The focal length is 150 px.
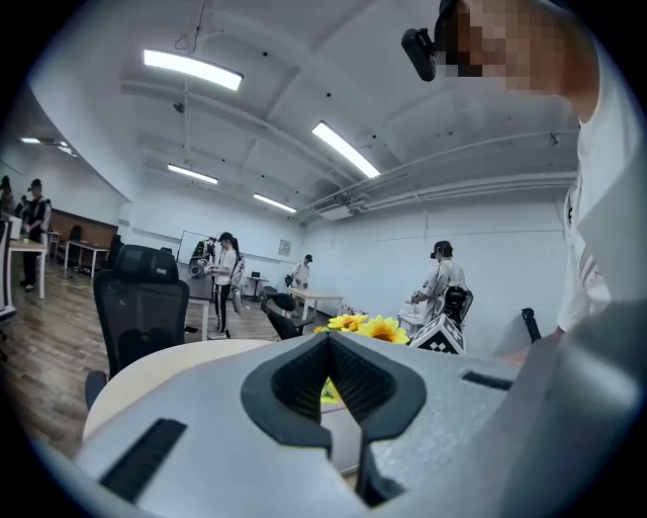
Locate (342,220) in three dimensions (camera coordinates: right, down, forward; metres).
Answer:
(0.564, -1.206, 4.786)

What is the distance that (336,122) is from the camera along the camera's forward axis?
2210 mm

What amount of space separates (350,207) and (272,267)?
355.5 cm

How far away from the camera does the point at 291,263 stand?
6.029 meters

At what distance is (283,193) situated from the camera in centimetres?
450.4

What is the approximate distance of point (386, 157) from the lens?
2814 mm

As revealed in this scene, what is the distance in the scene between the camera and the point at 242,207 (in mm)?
4768

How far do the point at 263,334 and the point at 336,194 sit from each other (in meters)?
3.504

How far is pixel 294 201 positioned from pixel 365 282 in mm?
3424

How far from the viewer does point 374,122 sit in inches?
79.67

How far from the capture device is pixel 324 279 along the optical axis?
4.851 metres

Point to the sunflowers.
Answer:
[370, 326]

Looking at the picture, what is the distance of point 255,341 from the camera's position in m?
0.767

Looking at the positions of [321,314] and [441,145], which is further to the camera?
[321,314]

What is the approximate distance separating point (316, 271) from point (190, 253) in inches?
160.10

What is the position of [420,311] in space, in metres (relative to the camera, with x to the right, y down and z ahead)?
(1.705, 0.957, 2.392)

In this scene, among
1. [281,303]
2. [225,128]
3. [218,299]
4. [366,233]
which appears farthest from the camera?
[366,233]

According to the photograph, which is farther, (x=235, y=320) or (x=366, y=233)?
(x=366, y=233)
